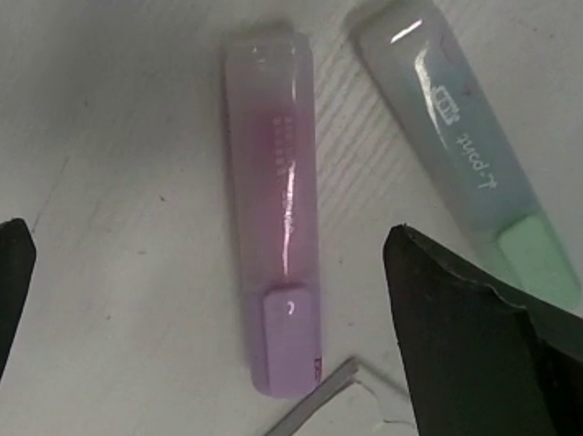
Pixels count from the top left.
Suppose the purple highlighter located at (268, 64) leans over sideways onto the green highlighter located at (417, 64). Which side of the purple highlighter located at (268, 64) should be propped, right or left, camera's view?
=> Right
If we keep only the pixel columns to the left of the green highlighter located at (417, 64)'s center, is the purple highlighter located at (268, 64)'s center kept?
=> Yes
